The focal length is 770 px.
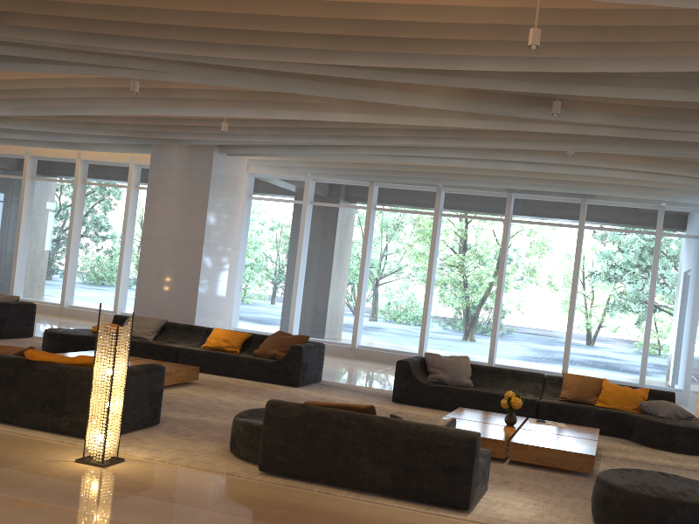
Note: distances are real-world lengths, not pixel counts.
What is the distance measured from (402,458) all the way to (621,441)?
4443mm

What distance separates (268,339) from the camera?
37.4 feet

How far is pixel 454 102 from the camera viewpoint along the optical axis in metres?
8.15

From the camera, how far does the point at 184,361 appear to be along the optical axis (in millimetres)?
11136

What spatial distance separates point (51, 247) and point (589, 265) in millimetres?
11892

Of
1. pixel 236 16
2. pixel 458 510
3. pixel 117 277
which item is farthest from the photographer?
pixel 117 277

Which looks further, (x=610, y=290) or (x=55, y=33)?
(x=610, y=290)

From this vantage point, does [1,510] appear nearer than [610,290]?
Yes

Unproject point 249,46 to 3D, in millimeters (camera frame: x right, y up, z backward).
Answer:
(-920, 1994, -7347)

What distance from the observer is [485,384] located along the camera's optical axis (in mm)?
10265

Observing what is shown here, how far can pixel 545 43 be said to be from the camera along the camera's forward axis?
6.33 metres

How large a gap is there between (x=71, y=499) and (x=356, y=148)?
26.3ft

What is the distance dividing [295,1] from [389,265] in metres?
9.10

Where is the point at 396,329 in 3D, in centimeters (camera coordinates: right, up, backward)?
(93, -134, -1530)

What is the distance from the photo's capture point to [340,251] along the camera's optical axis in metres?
15.8

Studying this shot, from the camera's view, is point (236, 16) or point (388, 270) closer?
point (236, 16)

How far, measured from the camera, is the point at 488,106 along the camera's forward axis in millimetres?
8115

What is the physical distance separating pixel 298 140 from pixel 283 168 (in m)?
4.42

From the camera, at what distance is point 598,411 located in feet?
30.3

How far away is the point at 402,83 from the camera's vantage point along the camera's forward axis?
812cm

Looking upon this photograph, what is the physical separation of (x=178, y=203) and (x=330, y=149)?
3249 mm

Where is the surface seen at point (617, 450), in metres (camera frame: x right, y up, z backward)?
(2.97, -2.09, -8.35)

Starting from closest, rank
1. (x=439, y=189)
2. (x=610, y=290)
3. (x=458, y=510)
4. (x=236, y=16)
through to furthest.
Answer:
(x=458, y=510)
(x=236, y=16)
(x=610, y=290)
(x=439, y=189)
